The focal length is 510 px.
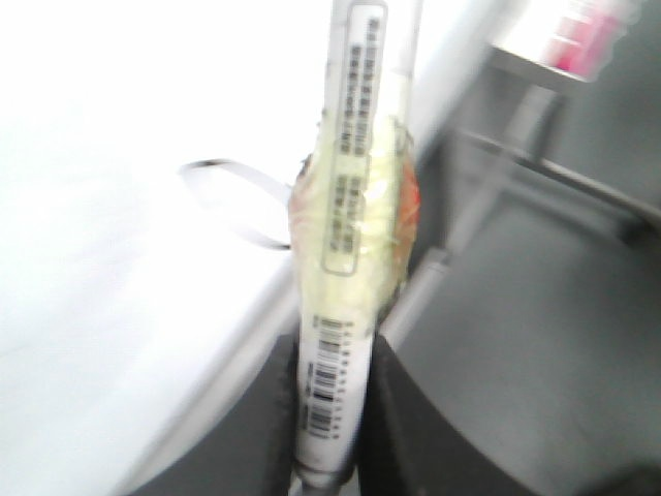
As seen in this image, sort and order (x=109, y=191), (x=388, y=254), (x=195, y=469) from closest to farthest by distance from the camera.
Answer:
(x=195, y=469) < (x=388, y=254) < (x=109, y=191)

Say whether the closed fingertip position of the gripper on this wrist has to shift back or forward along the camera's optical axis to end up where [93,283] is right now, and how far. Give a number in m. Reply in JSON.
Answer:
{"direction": "forward", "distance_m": 0.091}

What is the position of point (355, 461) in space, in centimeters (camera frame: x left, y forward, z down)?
(-0.5, 9.9, 4.5)

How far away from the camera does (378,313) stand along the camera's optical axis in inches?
3.65

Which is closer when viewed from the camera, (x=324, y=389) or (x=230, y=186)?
(x=324, y=389)

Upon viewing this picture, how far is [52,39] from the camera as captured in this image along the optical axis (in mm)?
188

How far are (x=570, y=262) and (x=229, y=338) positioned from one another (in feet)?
3.353

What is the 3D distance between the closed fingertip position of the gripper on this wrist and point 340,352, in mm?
28

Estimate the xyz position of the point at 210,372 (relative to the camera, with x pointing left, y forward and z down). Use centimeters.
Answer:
(5.8, 24.6, 7.0)

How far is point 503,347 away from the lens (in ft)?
3.382

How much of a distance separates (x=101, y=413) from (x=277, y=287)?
0.095 meters

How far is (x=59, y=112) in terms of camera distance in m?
0.192

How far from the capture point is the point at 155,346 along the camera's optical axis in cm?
22.7

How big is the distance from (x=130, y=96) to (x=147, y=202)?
43 millimetres

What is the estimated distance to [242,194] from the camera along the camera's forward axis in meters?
0.242

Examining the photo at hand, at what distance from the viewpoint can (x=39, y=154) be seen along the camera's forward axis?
0.625 feet

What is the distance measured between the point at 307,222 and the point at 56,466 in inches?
7.38

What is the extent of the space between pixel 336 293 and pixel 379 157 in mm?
25

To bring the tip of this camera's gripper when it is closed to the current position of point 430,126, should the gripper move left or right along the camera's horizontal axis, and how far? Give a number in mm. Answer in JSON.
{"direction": "right", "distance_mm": 60}

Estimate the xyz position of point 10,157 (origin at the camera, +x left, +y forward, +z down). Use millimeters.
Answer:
(115, 185, -25)

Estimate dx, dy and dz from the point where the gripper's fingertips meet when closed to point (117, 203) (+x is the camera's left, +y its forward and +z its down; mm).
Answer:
(87, 93, -43)

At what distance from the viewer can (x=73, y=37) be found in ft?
0.628

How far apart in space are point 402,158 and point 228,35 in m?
0.169

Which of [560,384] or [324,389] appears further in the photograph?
[560,384]

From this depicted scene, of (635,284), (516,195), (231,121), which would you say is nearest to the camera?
(231,121)

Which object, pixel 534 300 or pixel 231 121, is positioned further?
pixel 534 300

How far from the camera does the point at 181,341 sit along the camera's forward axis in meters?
0.234
